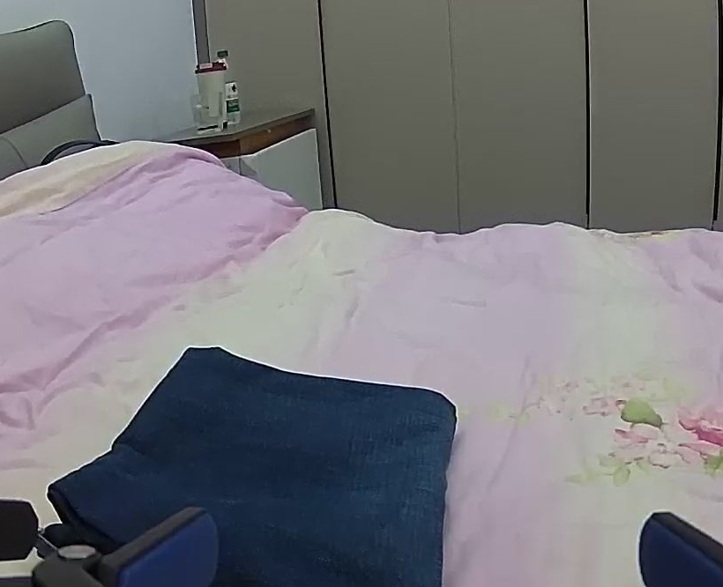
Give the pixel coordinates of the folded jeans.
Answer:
[280, 498]

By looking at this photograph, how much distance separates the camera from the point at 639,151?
80.45 inches

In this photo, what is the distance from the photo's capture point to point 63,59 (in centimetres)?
142.1

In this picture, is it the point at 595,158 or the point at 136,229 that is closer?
the point at 136,229

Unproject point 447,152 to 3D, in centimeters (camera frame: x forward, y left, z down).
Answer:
(223.4, -28.8, -49.1)

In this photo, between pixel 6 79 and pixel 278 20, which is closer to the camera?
pixel 6 79

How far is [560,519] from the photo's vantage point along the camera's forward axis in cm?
45.2

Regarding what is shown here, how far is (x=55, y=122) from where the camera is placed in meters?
1.365

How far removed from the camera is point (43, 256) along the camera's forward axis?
0.912 m

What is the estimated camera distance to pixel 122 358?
0.761 m

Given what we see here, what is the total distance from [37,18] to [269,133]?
0.777 m

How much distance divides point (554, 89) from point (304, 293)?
1501 millimetres

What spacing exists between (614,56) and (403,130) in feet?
2.493

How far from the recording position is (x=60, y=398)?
2.238ft

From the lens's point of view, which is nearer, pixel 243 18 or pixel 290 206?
pixel 290 206

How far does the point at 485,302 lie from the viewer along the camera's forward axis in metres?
0.828

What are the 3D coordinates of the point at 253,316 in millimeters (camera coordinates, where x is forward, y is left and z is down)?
(852, 140, 29)

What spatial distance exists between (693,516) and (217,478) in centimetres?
36.7
